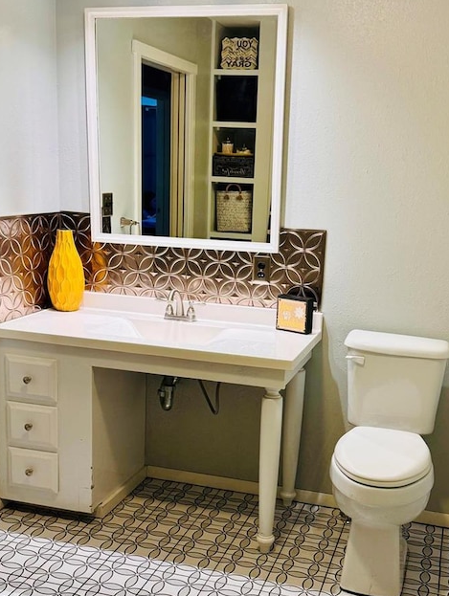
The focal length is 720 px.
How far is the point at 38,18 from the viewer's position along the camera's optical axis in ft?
10.00

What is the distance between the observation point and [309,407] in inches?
122

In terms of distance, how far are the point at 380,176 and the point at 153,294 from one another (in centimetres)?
111

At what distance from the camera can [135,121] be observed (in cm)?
312

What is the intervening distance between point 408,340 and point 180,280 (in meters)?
1.02

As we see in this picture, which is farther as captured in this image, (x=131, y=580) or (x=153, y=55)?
(x=153, y=55)

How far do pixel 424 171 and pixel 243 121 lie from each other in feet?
2.47

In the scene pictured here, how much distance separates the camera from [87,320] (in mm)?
3089

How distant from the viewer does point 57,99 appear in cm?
320

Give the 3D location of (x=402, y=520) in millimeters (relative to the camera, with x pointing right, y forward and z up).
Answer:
(602, 2387, -754)

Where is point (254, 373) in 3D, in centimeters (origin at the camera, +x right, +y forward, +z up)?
(11, 259, -27)

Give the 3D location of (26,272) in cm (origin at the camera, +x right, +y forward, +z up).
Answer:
(-84, 310, 11)

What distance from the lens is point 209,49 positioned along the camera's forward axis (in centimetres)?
294

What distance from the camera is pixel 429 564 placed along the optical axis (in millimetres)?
2688

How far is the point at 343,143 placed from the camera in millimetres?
2870

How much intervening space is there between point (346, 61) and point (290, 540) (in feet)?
6.26

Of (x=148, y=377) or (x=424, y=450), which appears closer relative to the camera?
(x=424, y=450)

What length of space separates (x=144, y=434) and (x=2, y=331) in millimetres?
869

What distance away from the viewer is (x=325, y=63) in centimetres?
284

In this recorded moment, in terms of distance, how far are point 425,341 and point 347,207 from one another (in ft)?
2.04
